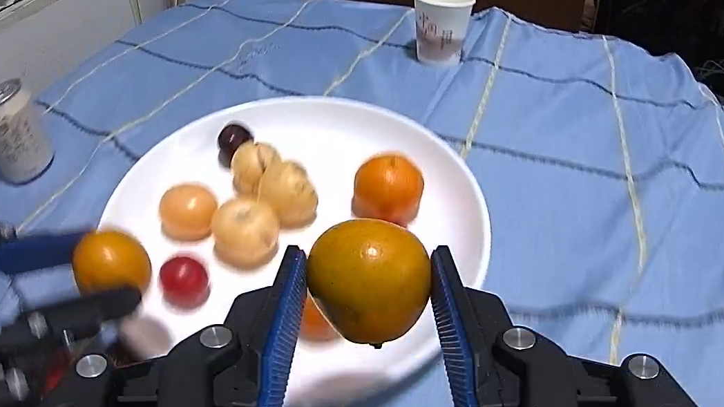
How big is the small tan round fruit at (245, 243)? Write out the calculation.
Real span ~ 4.5 cm
Edges: (245, 197), (245, 269)
Span in the image = 269 - 197 = 72 px
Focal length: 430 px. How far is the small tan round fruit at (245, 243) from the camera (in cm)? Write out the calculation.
Depth = focal length * real span / span in the image = 430 * 4.5 / 72 = 26.9 cm
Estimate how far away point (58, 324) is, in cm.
10.9
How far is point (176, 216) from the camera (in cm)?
26.3
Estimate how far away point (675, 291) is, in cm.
23.7
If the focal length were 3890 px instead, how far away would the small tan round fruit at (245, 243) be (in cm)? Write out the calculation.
Depth = focal length * real span / span in the image = 3890 * 4.5 / 72 = 243.1 cm
